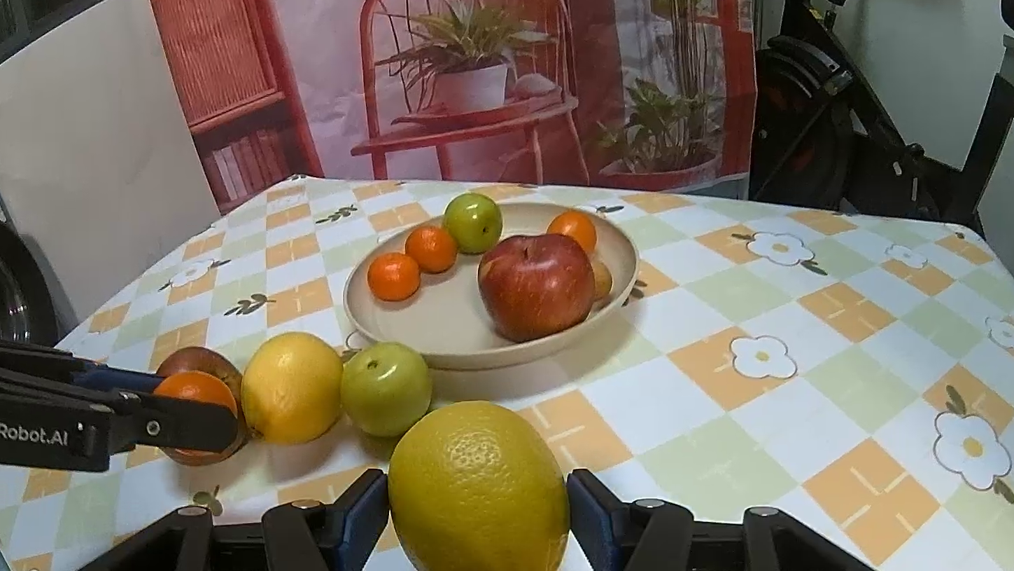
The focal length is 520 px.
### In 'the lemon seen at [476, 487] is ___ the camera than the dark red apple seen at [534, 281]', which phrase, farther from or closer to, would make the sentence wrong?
farther from

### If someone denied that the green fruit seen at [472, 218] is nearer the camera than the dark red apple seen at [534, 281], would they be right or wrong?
right

